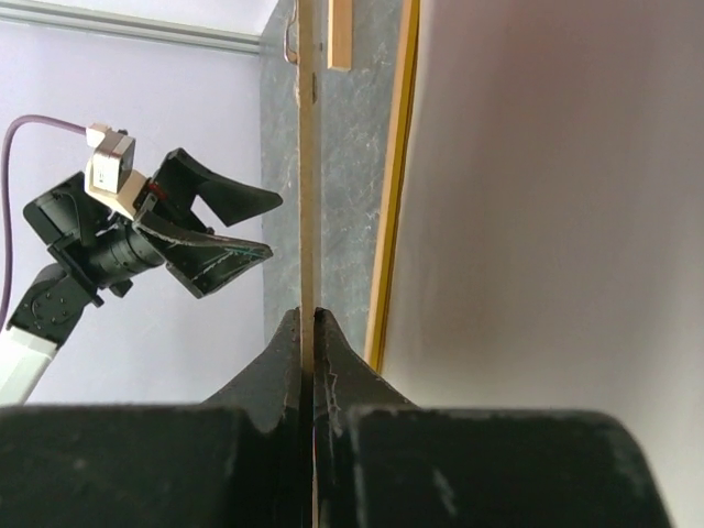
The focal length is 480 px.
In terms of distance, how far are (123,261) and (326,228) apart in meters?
0.243

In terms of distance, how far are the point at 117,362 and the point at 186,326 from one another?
0.144 meters

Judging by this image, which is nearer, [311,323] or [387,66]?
[311,323]

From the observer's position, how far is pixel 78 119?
84.9 centimetres

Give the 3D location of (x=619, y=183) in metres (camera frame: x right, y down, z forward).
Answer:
(0.129, -0.039, 0.240)

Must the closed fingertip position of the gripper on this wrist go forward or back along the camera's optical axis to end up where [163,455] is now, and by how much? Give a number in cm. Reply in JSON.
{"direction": "back", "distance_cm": 11.8}

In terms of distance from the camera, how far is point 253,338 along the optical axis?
979 millimetres

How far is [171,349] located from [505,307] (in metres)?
0.768

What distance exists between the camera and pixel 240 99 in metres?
0.971

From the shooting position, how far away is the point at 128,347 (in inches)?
34.66

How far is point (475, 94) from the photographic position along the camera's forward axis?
33.5 cm

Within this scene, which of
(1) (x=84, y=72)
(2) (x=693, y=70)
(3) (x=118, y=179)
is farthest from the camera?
(1) (x=84, y=72)

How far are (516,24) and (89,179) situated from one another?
35.6 cm

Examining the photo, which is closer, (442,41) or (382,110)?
(442,41)

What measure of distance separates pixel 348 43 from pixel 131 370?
71.3 centimetres

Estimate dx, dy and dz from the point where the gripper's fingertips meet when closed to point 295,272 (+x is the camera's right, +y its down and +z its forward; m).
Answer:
(-0.073, -0.005, 0.562)

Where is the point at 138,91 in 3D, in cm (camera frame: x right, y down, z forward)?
(-41.7, -33.5, 89.2)

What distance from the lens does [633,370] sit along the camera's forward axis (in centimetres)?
23.4

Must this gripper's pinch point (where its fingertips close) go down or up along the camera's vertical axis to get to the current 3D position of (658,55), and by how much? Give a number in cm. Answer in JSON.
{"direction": "up", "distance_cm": 11.0}

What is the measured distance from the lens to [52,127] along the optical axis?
0.830 meters

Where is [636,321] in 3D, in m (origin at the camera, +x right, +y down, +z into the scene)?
(0.133, 0.027, 0.233)

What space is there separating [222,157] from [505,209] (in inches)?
30.02

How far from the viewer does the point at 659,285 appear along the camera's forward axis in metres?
0.223

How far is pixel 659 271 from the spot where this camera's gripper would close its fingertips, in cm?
16.9

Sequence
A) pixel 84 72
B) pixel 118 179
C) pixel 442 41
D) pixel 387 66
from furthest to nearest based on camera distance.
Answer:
pixel 84 72
pixel 387 66
pixel 118 179
pixel 442 41

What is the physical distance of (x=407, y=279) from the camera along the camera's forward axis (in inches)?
16.46
